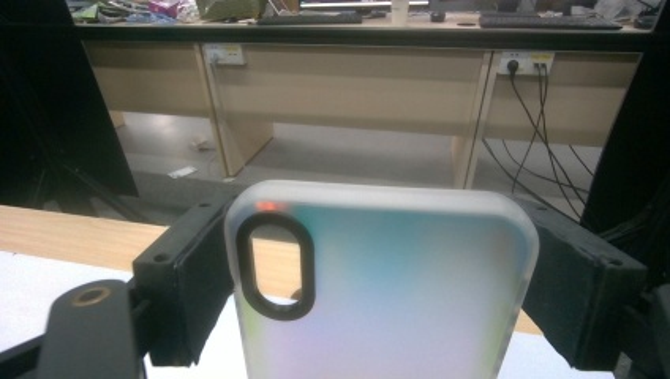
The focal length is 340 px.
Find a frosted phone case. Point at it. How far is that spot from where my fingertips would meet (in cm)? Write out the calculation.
Where the fingertips would meet: at (362, 210), depth ≈ 11.2 cm
Frosted phone case: at (419, 262), depth ≈ 7.7 cm
Forward = object depth − fingertip depth = 7.7 − 11.2 = -3.5 cm
Right of the fingertips ≈ 1.0 cm
Down from the fingertips ≈ 1.0 cm
Straight-line distance = √(forward² + right² + down²) = √((-3.5)² + 1.0² + 1.0²) = 3.8 cm
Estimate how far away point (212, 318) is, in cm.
8.4
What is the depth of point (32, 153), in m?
1.241
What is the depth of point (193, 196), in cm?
168.7
